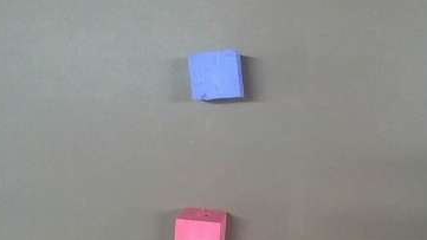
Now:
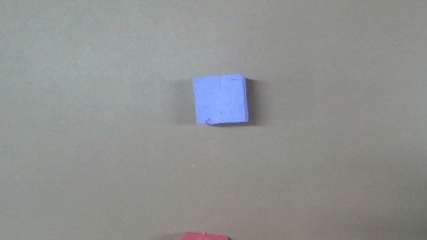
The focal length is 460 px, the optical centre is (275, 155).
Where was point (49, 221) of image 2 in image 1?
[51, 200]
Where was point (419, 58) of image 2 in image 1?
[411, 31]
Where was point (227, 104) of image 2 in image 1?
[222, 80]
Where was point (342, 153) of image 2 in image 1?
[337, 127]
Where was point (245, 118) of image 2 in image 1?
[240, 94]
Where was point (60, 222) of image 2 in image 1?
[63, 201]
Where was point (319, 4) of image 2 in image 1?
out of view
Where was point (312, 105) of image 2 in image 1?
[306, 81]
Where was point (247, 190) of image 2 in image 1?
[244, 166]
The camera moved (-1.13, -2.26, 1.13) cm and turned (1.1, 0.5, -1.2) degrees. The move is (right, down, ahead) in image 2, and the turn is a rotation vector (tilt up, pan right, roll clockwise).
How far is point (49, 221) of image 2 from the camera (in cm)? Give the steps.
Match in image 1: (51, 200)
Lens distortion: small
Without the rotation = (51, 200) rotated by (-1.1, -0.5, 1.2) degrees = (45, 204)
Shift in y = 204 − 221 = -17 px
Pixels from centre = 204 − 155 = 49 px
Depth = (focal length × move down − pixels from centre × move ahead) / shift = (460 × (-2.26) − 49 × 1.13) / (-17) = (-1039.6 − 55.37) / (-17) = -1094.97 / (-17) = 64.4 cm
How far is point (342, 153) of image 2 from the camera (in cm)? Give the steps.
Match in image 1: (337, 127)
Lens distortion: small
Without the rotation = (337, 127) rotated by (-1.1, -0.5, 1.2) degrees = (333, 137)
Shift in y = 137 − 153 = -16 px
Pixels from centre = 137 − 155 = -18 px
Depth = (focal length × move down − pixels from centre × move ahead) / shift = (460 × (-2.26) − (-18) × 1.13) / (-16) = (-1039.6 − (-20.34)) / (-16) = -1019.26 / (-16) = 63.7 cm
